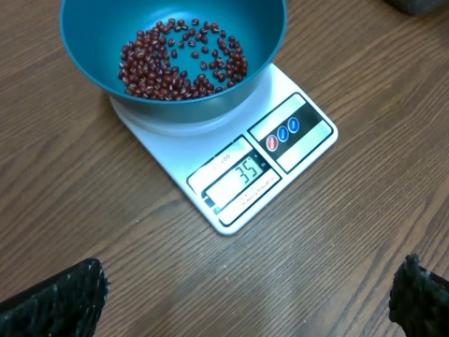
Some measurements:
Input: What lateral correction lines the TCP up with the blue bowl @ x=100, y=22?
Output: Approximately 12.9 centimeters left.
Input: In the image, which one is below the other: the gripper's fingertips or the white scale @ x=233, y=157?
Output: In the image, the gripper's fingertips are below the white scale @ x=233, y=157.
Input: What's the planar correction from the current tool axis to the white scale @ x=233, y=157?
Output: Go 1.9 centimeters left and 3.9 centimeters down.
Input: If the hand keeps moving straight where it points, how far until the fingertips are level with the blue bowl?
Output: Approximately 21.0 centimeters.
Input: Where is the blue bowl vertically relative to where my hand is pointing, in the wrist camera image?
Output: Just 7.1 centimeters up.
